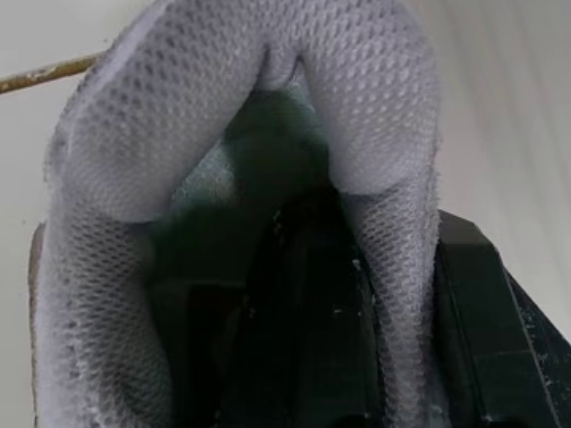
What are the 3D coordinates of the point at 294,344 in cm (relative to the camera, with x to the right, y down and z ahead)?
(0.1, 1.3, 6.3)

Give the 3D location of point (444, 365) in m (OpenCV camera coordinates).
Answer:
(0.017, 0.016, 0.065)

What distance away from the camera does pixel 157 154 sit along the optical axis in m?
0.062

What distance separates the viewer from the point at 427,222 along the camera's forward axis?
0.068m

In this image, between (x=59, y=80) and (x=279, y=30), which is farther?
(x=59, y=80)

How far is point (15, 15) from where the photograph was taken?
0.119 metres

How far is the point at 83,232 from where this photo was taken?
0.066m

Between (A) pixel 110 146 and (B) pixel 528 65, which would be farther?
(B) pixel 528 65

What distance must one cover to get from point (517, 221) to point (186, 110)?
0.313 ft

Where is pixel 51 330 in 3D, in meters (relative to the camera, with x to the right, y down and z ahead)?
(-0.024, 0.012, 0.066)

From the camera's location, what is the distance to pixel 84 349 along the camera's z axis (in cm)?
6.6

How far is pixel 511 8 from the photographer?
0.131 metres

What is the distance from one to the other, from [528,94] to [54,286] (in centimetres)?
10.7

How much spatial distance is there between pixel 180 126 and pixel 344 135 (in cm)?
1.7

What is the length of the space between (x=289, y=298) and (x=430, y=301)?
0.61 inches

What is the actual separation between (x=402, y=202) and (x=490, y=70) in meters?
0.078

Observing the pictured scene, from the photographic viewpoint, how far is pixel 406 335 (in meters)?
0.068

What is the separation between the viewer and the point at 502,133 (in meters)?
0.132

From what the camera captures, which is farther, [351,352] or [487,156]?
[487,156]

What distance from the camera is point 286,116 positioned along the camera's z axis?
0.308 feet

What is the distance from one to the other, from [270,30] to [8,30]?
0.255 feet
